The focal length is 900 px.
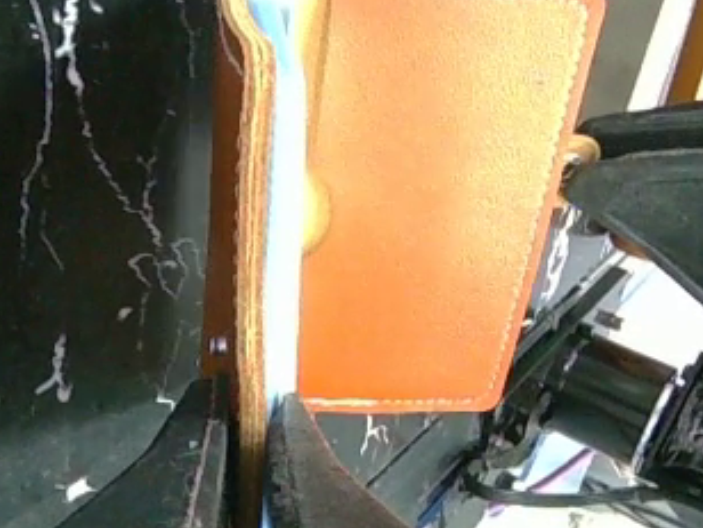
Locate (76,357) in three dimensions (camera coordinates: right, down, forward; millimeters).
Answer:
(-56, 19, 179)

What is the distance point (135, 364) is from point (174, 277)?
0.021m

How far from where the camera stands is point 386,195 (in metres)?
0.191

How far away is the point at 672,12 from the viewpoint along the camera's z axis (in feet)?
1.184

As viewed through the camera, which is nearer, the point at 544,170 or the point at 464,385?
the point at 544,170

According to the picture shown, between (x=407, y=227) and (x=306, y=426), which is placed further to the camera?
(x=407, y=227)

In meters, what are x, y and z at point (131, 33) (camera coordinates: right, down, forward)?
(-0.040, -0.042, 0.160)

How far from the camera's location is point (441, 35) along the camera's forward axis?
17.8cm

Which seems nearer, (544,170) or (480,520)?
(544,170)

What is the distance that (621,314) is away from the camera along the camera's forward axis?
0.615 metres

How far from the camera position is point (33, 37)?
0.141 m

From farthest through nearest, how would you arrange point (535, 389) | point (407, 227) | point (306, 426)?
point (535, 389) → point (407, 227) → point (306, 426)

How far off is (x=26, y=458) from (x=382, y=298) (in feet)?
0.275

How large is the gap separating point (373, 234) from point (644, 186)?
86 millimetres

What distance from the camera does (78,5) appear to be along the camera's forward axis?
14.7 cm

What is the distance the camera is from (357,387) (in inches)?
8.30

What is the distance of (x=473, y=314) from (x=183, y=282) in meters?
0.066

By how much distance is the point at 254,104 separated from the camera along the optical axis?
111 millimetres

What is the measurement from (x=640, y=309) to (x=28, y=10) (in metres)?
0.561

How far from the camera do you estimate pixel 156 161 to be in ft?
0.584

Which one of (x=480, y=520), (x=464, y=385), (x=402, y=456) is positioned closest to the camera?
(x=464, y=385)

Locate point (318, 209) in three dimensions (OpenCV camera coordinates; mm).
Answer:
(-7, -11, 188)
